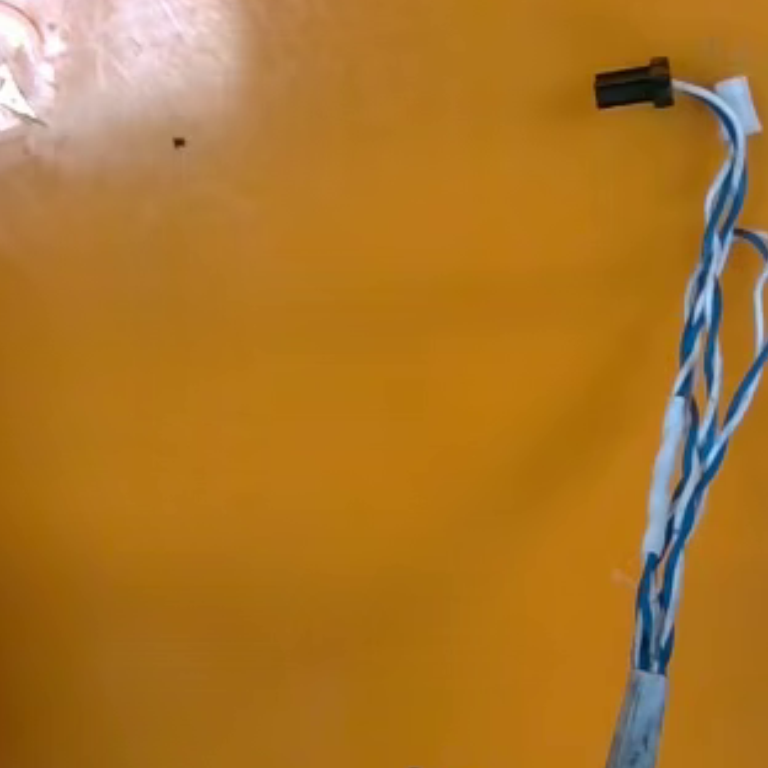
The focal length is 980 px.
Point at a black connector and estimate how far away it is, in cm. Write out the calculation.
Location: (636, 89)
Edge pixels: (593, 85), (670, 82)
Span in the image = sqrt((670 - 593)**2 + (85 - 82)**2) = 77 px
True span ~ 1.1 cm
Depth = focal length * true span / span in the image = 980 * 1.1 / 77 = 14.0 cm
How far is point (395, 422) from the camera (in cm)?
15.9
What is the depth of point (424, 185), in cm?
14.8
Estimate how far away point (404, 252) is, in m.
0.151
